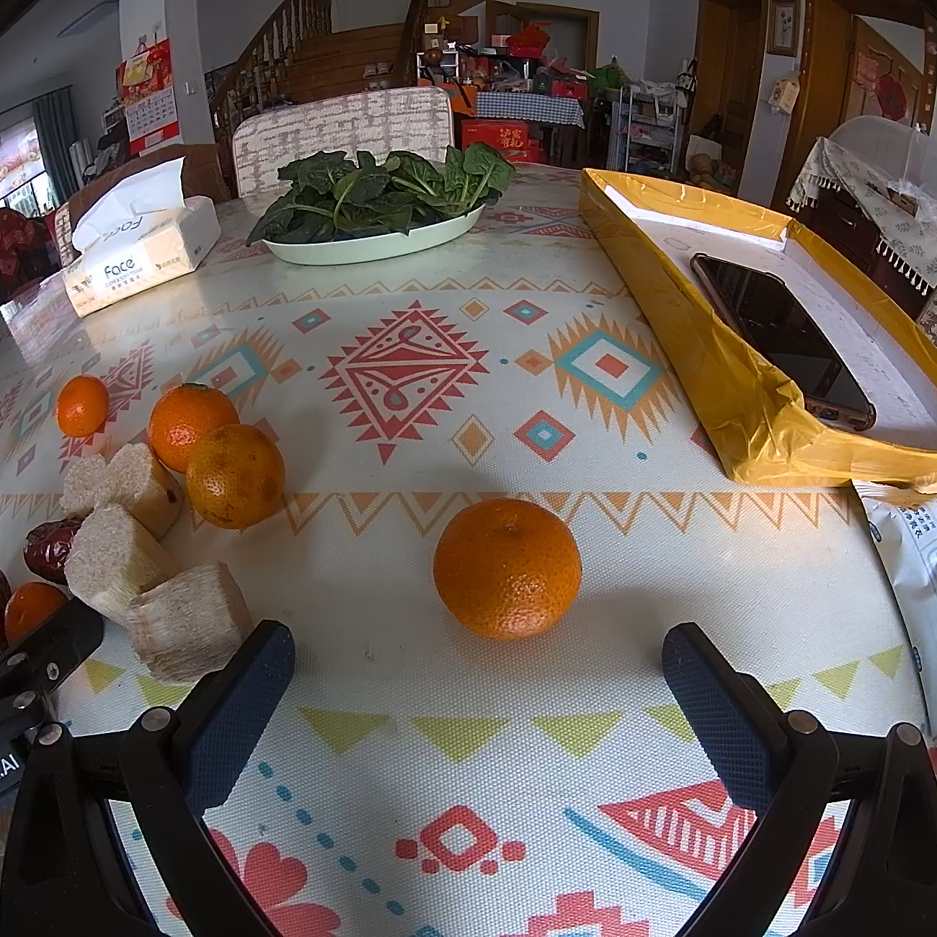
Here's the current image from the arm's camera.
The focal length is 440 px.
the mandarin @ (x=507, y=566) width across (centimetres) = 4
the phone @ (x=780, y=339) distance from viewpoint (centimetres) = 19
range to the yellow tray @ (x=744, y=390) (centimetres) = 13
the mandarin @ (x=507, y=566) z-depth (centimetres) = 10
